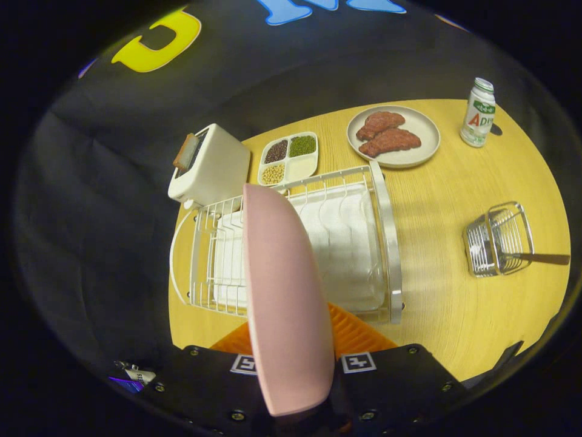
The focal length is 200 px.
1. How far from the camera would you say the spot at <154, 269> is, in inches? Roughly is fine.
approximately 28 inches
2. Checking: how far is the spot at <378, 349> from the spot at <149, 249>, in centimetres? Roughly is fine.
approximately 93 centimetres
